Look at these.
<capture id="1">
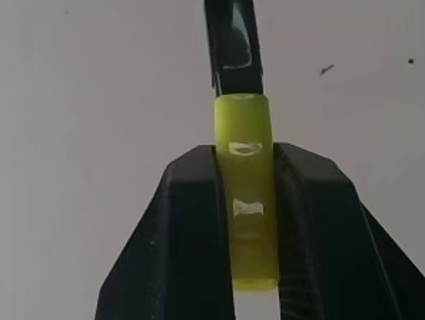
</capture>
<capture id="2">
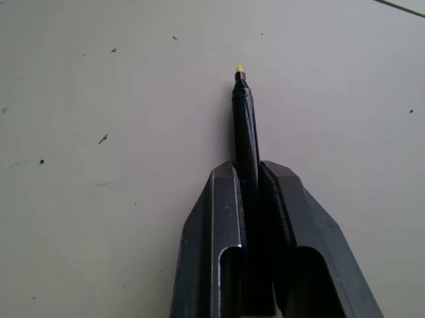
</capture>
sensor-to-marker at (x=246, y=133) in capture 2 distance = 10.1 cm
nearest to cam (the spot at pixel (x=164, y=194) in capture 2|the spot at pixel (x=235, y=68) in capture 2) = The spot at pixel (x=164, y=194) in capture 2
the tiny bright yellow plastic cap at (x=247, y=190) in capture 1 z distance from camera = 9.0 cm
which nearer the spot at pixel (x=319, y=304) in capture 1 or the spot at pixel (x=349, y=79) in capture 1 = The spot at pixel (x=319, y=304) in capture 1
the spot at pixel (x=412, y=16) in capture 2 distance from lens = 14.9 cm
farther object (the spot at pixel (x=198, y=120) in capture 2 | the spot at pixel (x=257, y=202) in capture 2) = The spot at pixel (x=198, y=120) in capture 2
